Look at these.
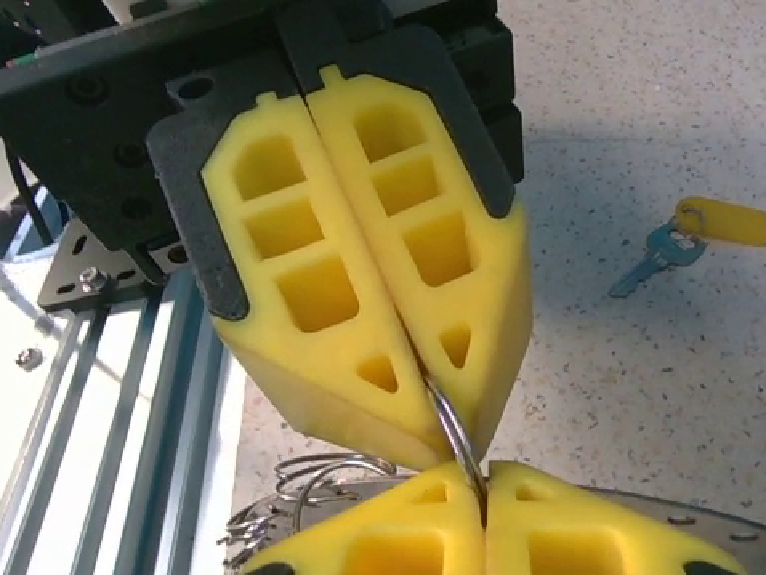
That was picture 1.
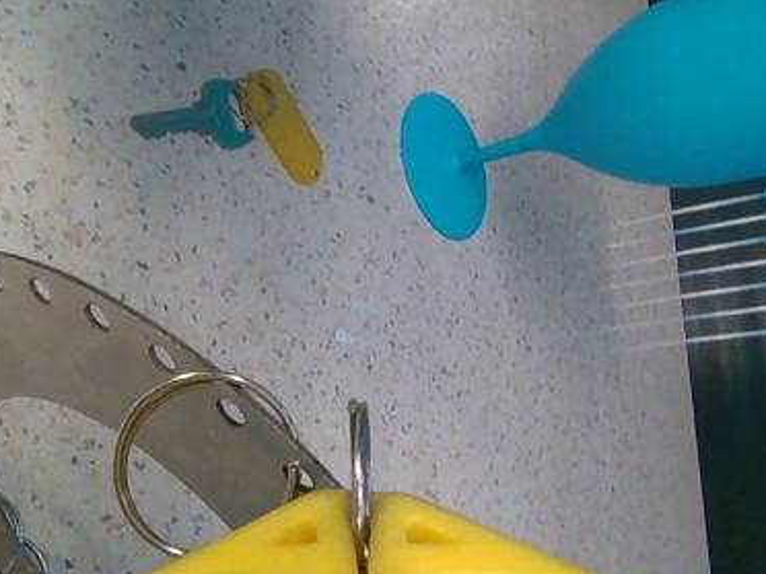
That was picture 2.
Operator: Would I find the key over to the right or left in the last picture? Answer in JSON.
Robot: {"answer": "left"}
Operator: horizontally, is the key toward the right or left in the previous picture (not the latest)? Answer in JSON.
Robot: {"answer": "right"}
